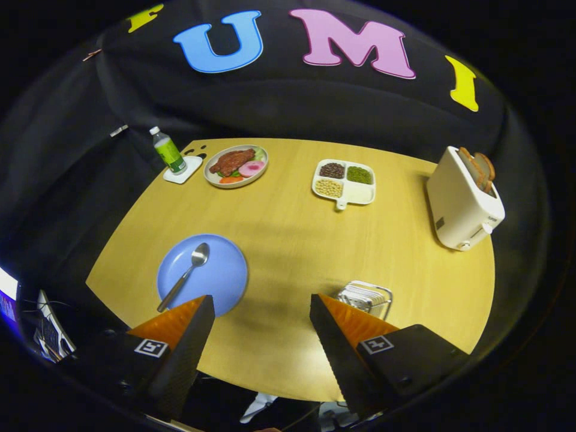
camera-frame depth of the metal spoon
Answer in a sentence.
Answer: From the viewpoint of this photo, the metal spoon is 34.7 cm away.
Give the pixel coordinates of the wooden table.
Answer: x=295, y=240
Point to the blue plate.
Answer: x=216, y=277
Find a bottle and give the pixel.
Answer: x=168, y=150
